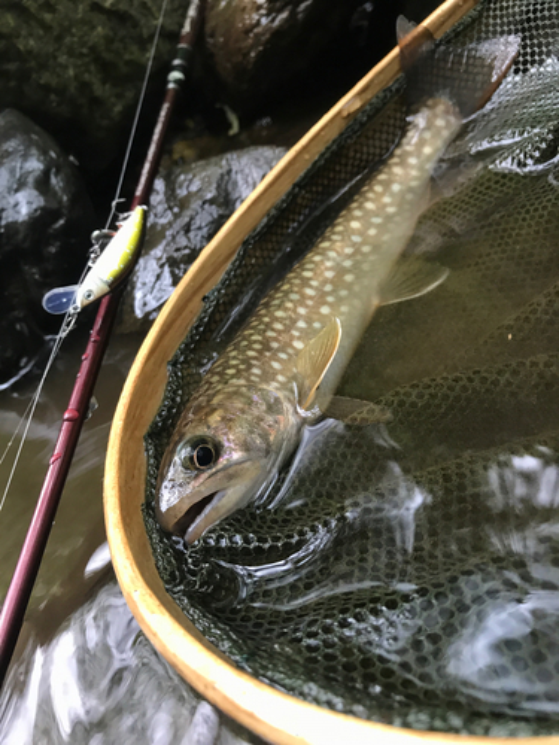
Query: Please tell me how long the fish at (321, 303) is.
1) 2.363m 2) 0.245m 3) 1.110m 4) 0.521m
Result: 2
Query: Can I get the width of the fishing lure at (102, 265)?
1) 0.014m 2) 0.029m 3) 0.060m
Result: 1
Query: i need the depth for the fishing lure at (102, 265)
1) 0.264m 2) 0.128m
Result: 1
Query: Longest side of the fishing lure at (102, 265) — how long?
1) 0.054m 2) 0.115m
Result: 1
